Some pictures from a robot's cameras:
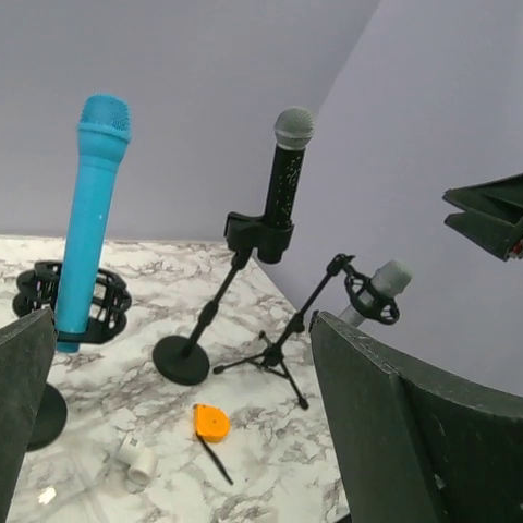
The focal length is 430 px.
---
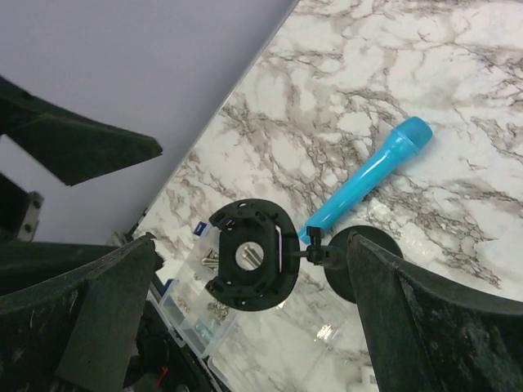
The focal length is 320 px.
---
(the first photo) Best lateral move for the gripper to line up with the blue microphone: left.
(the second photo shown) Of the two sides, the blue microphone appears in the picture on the right.
